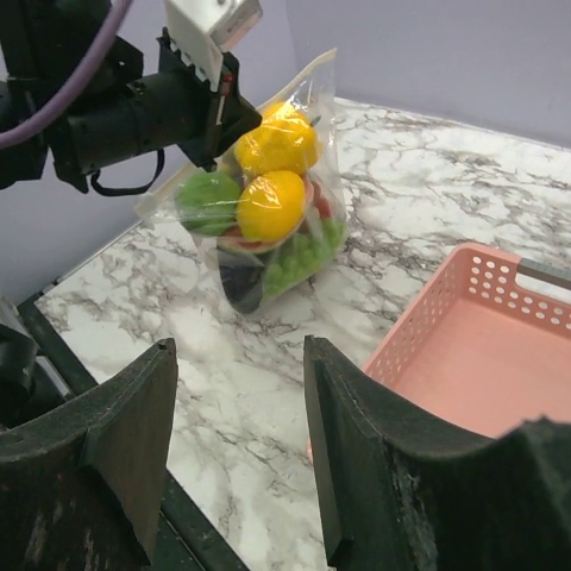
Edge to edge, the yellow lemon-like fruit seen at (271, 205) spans 0.07 m.
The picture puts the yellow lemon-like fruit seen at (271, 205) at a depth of 0.48 m.
